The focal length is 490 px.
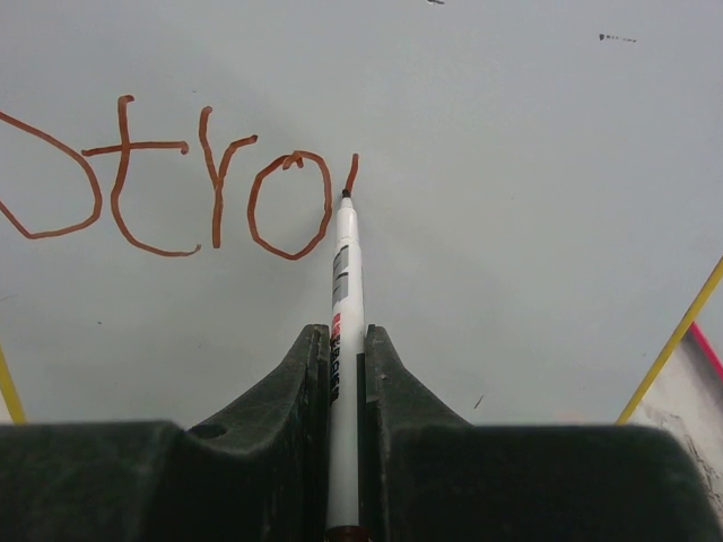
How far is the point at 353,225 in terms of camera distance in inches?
6.98

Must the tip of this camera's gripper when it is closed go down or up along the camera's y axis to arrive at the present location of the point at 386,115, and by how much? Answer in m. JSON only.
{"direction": "up", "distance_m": 0.078}

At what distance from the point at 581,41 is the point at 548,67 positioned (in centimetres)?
1.4

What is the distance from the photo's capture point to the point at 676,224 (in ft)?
0.732

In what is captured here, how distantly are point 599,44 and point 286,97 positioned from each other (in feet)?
0.379

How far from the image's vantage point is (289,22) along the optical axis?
0.536ft

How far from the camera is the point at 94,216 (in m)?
0.196

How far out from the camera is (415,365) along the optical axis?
258mm

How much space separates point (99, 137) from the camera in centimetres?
17.8

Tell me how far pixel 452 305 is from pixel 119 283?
152mm

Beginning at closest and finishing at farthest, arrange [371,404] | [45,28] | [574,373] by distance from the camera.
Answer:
1. [371,404]
2. [45,28]
3. [574,373]

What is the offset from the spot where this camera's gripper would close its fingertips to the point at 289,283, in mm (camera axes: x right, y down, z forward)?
(-29, -14, 74)

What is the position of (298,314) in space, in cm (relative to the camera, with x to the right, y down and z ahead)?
(-3.0, 2.1, 23.3)

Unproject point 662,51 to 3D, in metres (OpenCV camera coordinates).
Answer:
(0.112, -0.082, 0.179)

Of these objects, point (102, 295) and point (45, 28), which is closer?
point (45, 28)

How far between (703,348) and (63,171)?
0.432 m

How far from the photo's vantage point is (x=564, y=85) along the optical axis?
184mm

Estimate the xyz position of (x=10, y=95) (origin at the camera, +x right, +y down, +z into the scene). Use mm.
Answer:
(-119, -60, 167)

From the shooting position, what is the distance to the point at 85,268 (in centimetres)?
20.8

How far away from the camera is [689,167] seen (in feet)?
0.680

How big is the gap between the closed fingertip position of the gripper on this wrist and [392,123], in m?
0.086

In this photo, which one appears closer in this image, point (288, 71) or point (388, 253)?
point (288, 71)

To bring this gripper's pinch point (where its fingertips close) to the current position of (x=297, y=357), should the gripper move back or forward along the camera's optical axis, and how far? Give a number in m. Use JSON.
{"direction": "back", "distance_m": 0.036}

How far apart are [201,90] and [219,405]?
6.38 inches

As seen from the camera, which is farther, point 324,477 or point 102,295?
point 102,295

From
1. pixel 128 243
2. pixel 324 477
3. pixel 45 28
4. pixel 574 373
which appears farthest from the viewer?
pixel 574 373

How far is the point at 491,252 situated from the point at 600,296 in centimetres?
6.8
